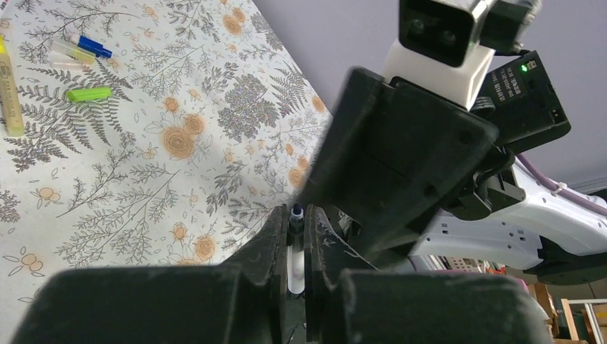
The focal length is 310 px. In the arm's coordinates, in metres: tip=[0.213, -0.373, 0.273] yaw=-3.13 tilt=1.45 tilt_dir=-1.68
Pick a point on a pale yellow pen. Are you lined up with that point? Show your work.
Pale yellow pen: at (18, 128)
Where the gripper would land if it went straight down: (117, 283)
Offset right in the image ≈ -0.123 m
Offset up in the image ≈ 0.117 m
Image right, in the arm's axes = (cos(yaw), sin(yaw)) = (cos(-3.13), sin(-3.13)) = (-1.000, -0.012)
Image up, in the arm's axes = (-sin(yaw), cos(yaw)) = (0.012, -1.000)
Move = offset right * image right + offset up * image up = -0.123 * (-1.000, -0.012) + 0.117 * (0.012, -1.000) = (0.124, -0.116) m
New position = tip + move = (0.213, -0.373) + (0.124, -0.116) = (0.337, -0.489) m
Distance to move = sqrt(0.124^2 + (-0.116)^2) = 0.170 m
Lined up (within 0.02 m)? 0.170 >= 0.02, so no
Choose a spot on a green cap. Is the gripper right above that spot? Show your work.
Green cap: at (85, 94)
Where the gripper would land if it went straight down: (117, 283)
Offset right in the image ≈ -0.090 m
Offset up in the image ≈ 0.179 m
Image right, in the arm's axes = (cos(yaw), sin(yaw)) = (cos(-3.13), sin(-3.13)) = (-1.000, -0.012)
Image up, in the arm's axes = (-sin(yaw), cos(yaw)) = (0.012, -1.000)
Move = offset right * image right + offset up * image up = -0.090 * (-1.000, -0.012) + 0.179 * (0.012, -1.000) = (0.092, -0.178) m
New position = tip + move = (0.213, -0.373) + (0.092, -0.178) = (0.305, -0.551) m
Distance to move = sqrt(0.092^2 + (-0.178)^2) = 0.200 m
Lined up (within 0.02 m)? 0.200 >= 0.02, so no
